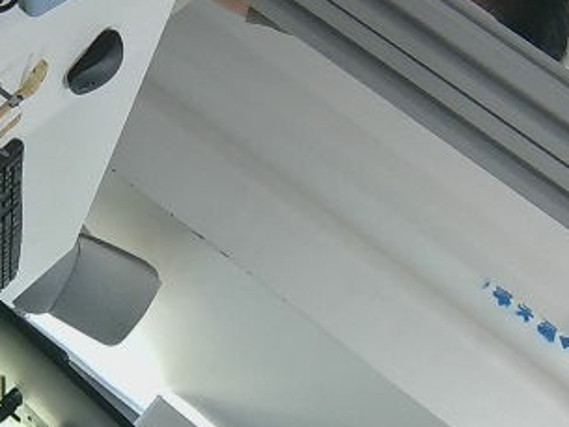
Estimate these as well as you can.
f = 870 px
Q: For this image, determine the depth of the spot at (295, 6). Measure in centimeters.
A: roughly 49.9 cm
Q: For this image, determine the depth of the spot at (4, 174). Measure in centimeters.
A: roughly 116.3 cm
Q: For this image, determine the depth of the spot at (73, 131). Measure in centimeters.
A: roughly 137.0 cm
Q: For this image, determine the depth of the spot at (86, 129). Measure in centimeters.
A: roughly 141.9 cm
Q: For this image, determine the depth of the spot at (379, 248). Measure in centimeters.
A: roughly 264.5 cm
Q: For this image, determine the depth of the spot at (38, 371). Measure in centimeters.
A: roughly 106.2 cm
